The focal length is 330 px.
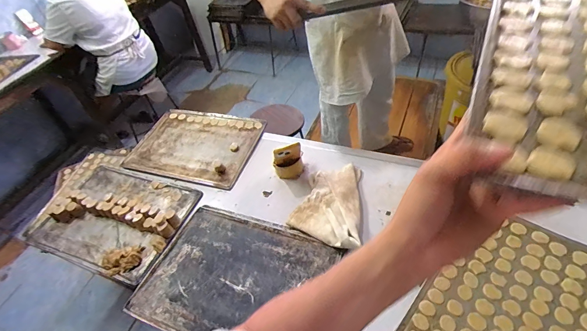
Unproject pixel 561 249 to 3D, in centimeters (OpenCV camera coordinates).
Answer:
(57.6, 18.0, 71.4)

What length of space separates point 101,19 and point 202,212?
142.8 centimetres

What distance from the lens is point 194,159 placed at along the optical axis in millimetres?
1213

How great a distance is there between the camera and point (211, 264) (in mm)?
879

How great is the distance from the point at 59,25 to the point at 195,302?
5.543ft

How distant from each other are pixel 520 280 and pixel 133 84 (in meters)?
2.174

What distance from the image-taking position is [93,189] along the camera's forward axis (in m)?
1.158

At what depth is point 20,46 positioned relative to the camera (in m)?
1.966

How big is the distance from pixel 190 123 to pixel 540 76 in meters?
1.194

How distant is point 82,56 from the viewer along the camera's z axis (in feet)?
6.220

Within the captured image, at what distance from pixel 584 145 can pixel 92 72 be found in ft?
7.821

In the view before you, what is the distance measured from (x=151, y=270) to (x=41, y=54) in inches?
70.25

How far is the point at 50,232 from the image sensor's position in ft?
3.376

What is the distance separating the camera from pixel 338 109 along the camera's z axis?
1.523 meters

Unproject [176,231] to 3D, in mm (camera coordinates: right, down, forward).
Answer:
(-339, 191, 958)

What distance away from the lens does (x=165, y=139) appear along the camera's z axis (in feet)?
4.177

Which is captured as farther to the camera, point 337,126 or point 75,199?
point 337,126

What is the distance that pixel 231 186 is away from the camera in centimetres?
108.3

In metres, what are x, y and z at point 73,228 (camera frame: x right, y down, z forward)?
(-0.683, 0.195, 1.031)

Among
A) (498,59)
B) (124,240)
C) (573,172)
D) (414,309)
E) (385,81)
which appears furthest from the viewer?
(385,81)

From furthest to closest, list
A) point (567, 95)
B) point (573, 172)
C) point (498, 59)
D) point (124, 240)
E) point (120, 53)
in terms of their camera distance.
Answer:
point (120, 53)
point (124, 240)
point (498, 59)
point (567, 95)
point (573, 172)
